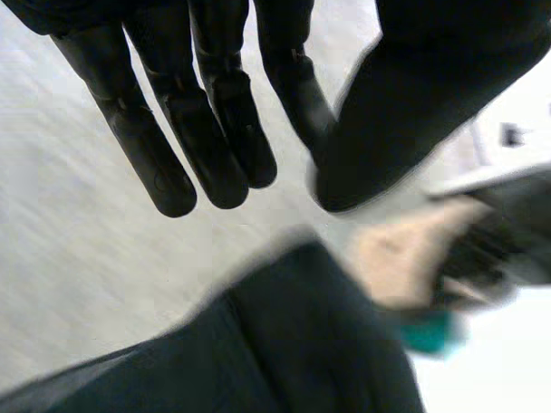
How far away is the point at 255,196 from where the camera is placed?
742 mm

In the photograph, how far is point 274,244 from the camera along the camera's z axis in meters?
0.747

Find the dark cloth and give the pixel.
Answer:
[288,363]

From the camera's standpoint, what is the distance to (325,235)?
804 mm

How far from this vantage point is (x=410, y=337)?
491mm

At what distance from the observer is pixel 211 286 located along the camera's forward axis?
68.0 centimetres
